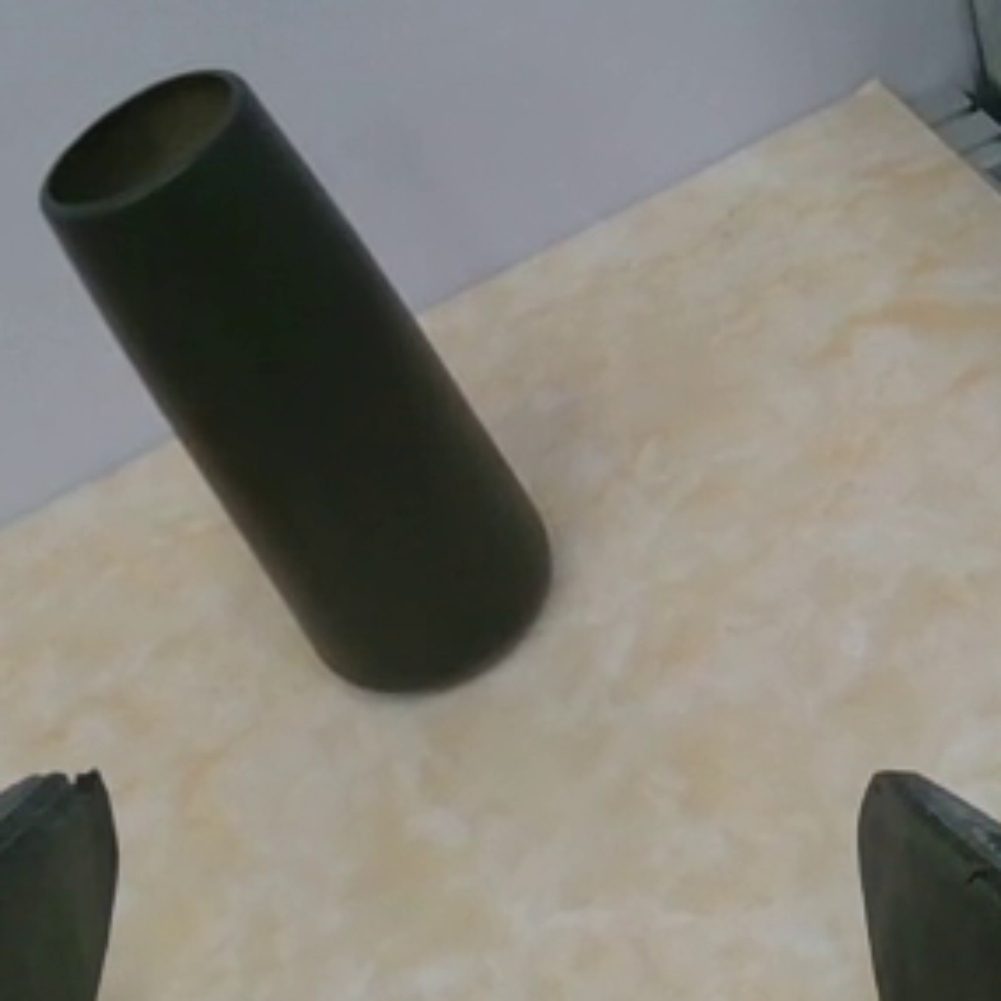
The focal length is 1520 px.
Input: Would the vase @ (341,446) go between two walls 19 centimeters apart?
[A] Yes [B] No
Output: [A] Yes
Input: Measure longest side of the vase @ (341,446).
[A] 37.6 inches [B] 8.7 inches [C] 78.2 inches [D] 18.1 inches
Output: [B] 8.7 inches
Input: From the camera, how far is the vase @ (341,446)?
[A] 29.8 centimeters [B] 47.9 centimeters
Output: [B] 47.9 centimeters
